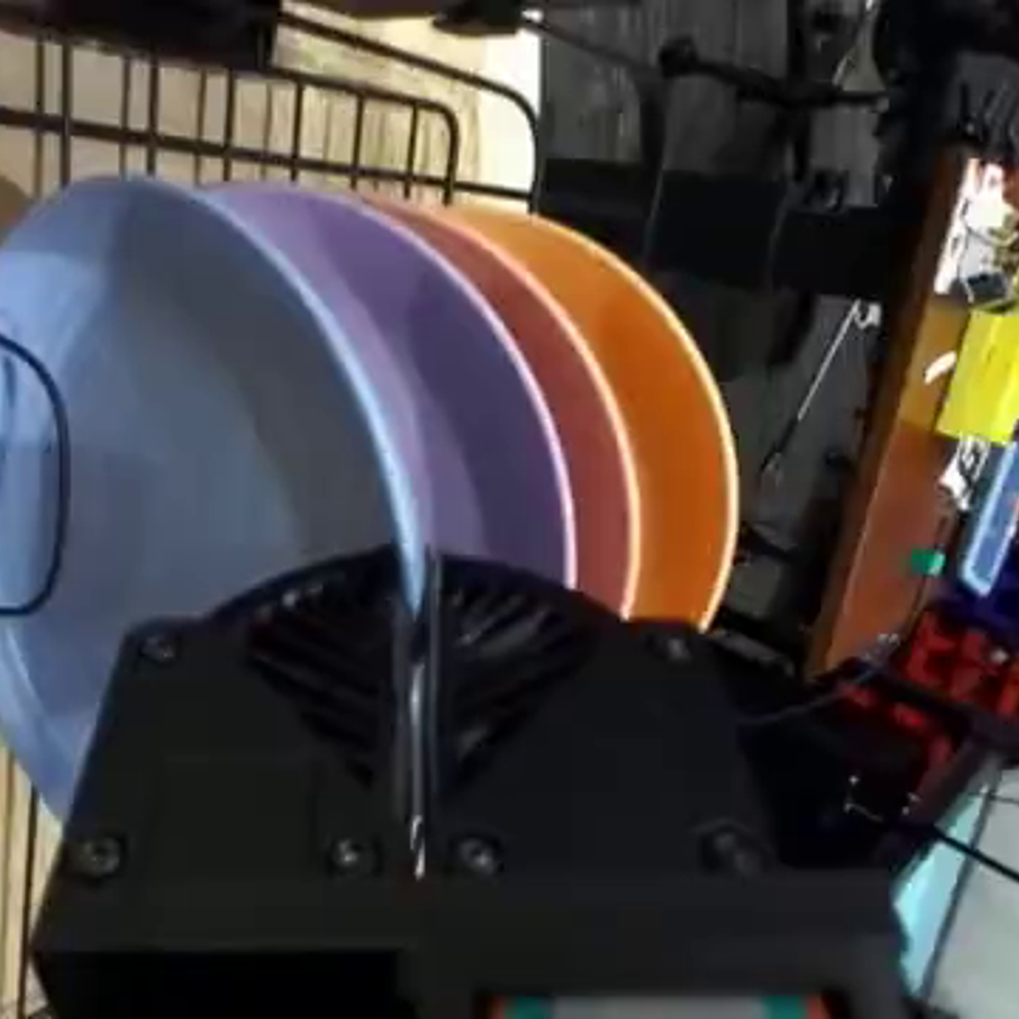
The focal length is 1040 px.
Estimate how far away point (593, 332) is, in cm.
30.3
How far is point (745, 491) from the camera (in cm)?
322.7
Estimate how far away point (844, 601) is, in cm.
140.9
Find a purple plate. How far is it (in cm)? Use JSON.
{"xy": [425, 329], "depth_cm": 23.0}
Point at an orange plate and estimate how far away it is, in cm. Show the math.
Position in the image: (669, 406)
Endpoints: (539, 219), (721, 596)
Apparent size = √((721 - 539)² + (596 - 219)²) = 419 px
Actual size ≈ 12.3 cm
Distance = focal length · actual size / apparent size = 1040 · 12.3 / 419 = 30.5 cm
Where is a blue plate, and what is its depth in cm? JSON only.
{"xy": [242, 428], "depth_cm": 22.6}
